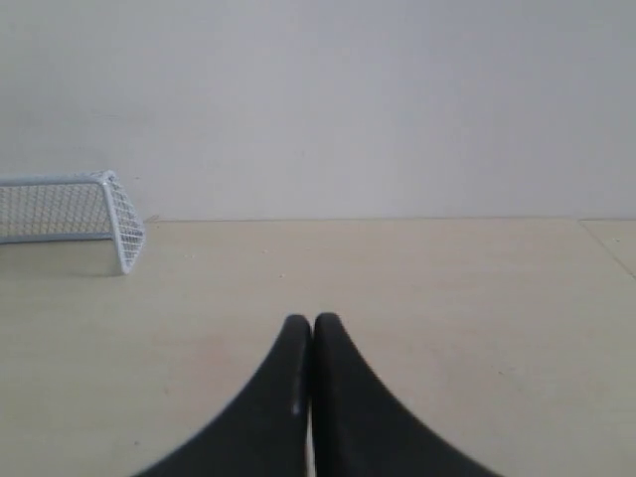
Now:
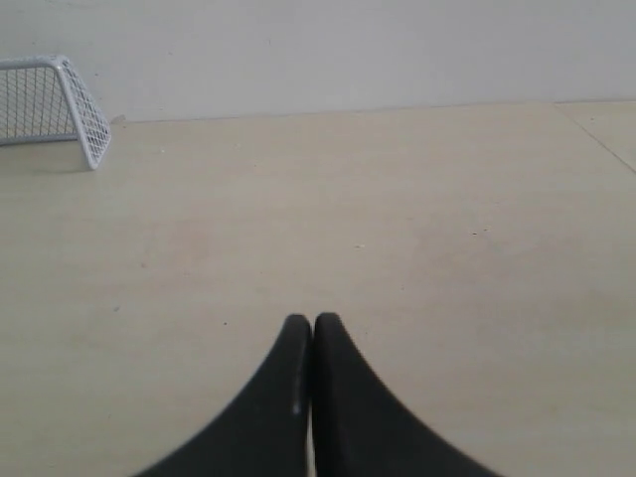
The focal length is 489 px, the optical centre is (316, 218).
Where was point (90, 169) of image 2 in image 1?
[122, 274]
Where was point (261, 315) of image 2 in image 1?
hidden
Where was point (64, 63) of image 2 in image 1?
[109, 178]
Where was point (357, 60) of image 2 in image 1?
[383, 174]
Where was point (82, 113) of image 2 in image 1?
[121, 222]
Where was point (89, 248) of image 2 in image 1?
[117, 367]
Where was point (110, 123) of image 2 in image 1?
[145, 223]
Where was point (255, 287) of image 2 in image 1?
hidden
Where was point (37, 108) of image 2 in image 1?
[78, 209]
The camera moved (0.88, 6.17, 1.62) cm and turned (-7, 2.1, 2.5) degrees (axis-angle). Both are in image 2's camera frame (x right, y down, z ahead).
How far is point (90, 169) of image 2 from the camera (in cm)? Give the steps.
Match in image 1: (122, 274)
Lens distortion: small
With the camera's turn undone = (122, 274) rotated by (7, -2.1, -2.5) degrees = (104, 223)
Shift in y = 223 - 169 = 54 px
Pixels from centre = 223 - 218 = 5 px
Depth = (focal length × move down - pixels from centre × move ahead) / shift = (489 × 6.17 - 5 × 1.62) / 54 = (3017.13 - 8.1) / 54 = 3009.03 / 54 = 55.7 cm
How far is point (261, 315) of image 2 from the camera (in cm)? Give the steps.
Match in image 1: hidden, so can't triangulate
Depth ≈ 36.9 cm
